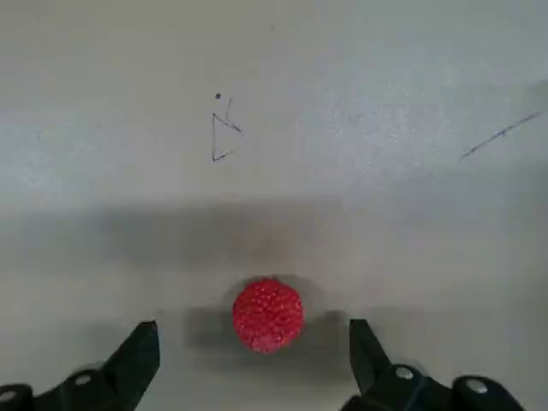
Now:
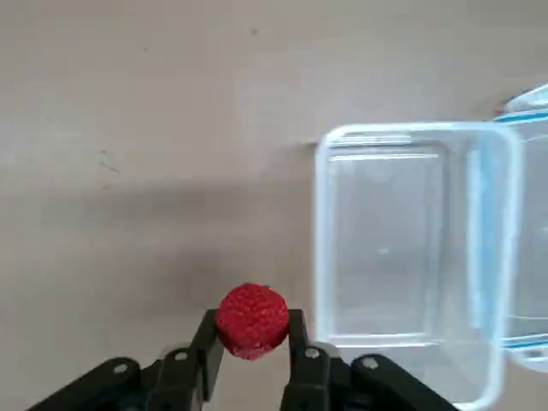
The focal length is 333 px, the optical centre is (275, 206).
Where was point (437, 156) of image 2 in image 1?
out of view
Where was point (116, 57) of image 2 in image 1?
out of view
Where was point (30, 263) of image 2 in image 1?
[89, 301]
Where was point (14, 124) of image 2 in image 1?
[76, 58]
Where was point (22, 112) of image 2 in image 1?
[90, 37]
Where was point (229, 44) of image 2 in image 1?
out of view
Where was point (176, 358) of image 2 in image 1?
on the gripper
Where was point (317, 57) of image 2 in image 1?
out of view
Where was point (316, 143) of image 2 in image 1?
out of view
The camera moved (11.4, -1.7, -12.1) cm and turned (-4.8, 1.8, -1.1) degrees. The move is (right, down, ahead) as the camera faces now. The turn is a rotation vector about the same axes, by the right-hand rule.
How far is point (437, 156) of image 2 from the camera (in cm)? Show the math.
Same point in image 1: out of view, so can't triangulate
Depth by eye ≈ 26.8 cm
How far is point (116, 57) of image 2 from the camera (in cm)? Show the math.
Same point in image 1: out of view, so can't triangulate
Depth by eye ≈ 25.8 cm
